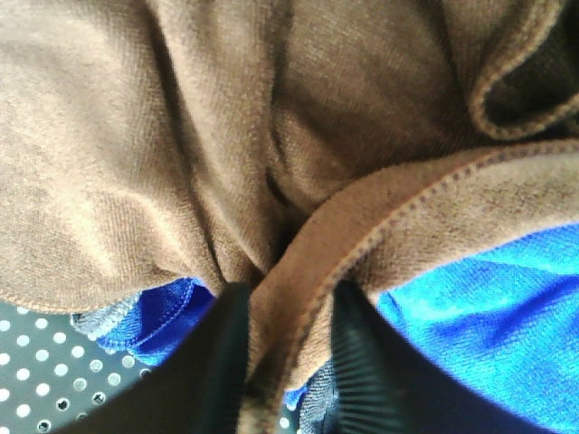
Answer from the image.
Question: Estimate the real-world distance between point (17, 363) and the blue cloth near (489, 306). Report lengths in inches. Answer in a sentence.
Answer: A string stretched from point (17, 363) to the blue cloth near (489, 306) would measure 7.4 inches.

Question: Estimate how far point (268, 127) lies from point (416, 150) in the physical scene. Report lengths in inches. Tell me briefly.
Answer: The Euclidean distance from point (416, 150) to point (268, 127) measures 1.8 inches.

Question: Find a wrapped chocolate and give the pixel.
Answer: I don't see a wrapped chocolate.

Question: For this image, determine the depth of point (230, 248). Report lengths in inches. Tell me briefly.
Answer: In camera coordinates, point (230, 248) has a depth of 6.6 inches.

Question: At what distance from the camera does the grey basket near (36, 371) appear (inches)? Answer in a sentence.
Answer: The grey basket near (36, 371) has a depth from the camera of 7.6 inches.

